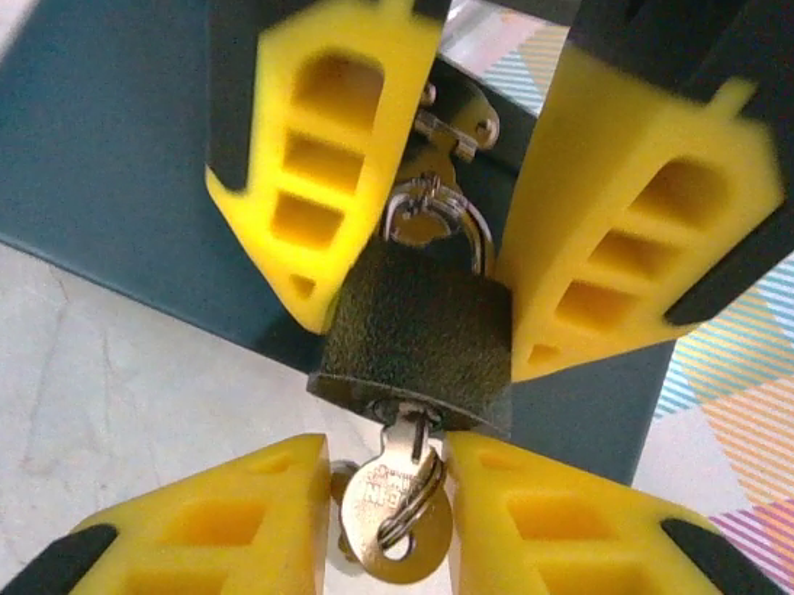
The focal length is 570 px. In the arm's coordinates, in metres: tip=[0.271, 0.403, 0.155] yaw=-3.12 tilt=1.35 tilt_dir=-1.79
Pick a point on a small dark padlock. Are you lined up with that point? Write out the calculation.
Small dark padlock: pixel (418, 334)
Spot straight below the gripper: (385, 463)
Error right in the image ≈ -0.011 m (measured in the arm's xy plane; from this camera angle, the point appears right of the landing spot)
Error up in the image ≈ 0.011 m
Image right, in the arm's axes = (cos(yaw), sin(yaw)) = (cos(-3.12), sin(-3.12)) = (-1.000, -0.022)
Image up, in the arm's axes = (-sin(yaw), cos(yaw)) = (0.022, -1.000)
Move = error right × image right + error up × image up = -0.011 × (-1.000, -0.022) + 0.011 × (0.022, -1.000) = (0.011, -0.011) m
Goal = tip + move = (0.271, 0.403) + (0.011, -0.011) = (0.282, 0.392) m
Distance to move = √(0.011² + (-0.011)²) = 0.016 m
Lined up (within 0.02 m)? 0.016 < 0.02, so yes
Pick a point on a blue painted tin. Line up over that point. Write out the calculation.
Blue painted tin: pixel (109, 160)
Spot straight below the gripper: (385, 463)
Error right in the image ≈ -0.055 m
Error up in the image ≈ 0.047 m
Image right, in the arm's axes = (cos(yaw), sin(yaw)) = (cos(-3.12), sin(-3.12)) = (-1.000, -0.022)
Image up, in the arm's axes = (-sin(yaw), cos(yaw)) = (0.022, -1.000)
Move = error right × image right + error up × image up = -0.055 × (-1.000, -0.022) + 0.047 × (0.022, -1.000) = (0.056, -0.046) m
Goal = tip + move = (0.271, 0.403) + (0.056, -0.046) = (0.327, 0.357) m
Distance to move = √(0.056² + (-0.046)²) = 0.072 m
Lined up already (within 0.02 m)? 0.072 ≥ 0.02, so no
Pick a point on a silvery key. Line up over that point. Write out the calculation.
Silvery key: pixel (391, 530)
Spot straight below the gripper: (385, 463)
Error right in the image ≈ -0.001 m
Error up in the image ≈ -0.012 m
Image right, in the arm's axes = (cos(yaw), sin(yaw)) = (cos(-3.12), sin(-3.12)) = (-1.000, -0.022)
Image up, in the arm's axes = (-sin(yaw), cos(yaw)) = (0.022, -1.000)
Move = error right × image right + error up × image up = -0.001 × (-1.000, -0.022) + (-0.012) × (0.022, -1.000) = (0.001, 0.012) m
Goal = tip + move = (0.271, 0.403) + (0.001, 0.012) = (0.272, 0.415) m
Distance to move = √(0.001² + 0.012²) = 0.012 m
Lined up already (within 0.02 m)? 0.012 < 0.02, so yes
